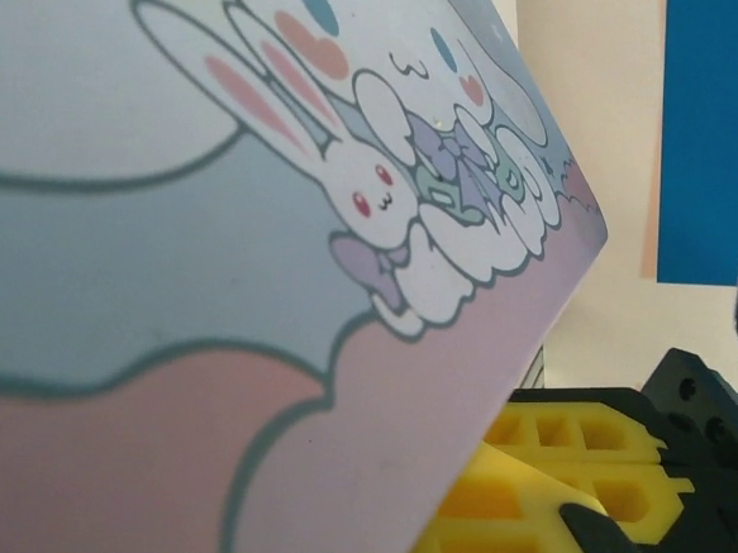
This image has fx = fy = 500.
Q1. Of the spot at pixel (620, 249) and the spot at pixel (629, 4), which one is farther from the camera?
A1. spot at pixel (620, 249)

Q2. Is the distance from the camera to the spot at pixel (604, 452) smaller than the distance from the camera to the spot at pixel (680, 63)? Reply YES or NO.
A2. YES

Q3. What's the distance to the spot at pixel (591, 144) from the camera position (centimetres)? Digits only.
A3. 51.3

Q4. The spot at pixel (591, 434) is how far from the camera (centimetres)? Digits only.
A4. 12.7

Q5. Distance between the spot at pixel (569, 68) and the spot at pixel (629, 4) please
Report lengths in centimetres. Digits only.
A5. 7.4

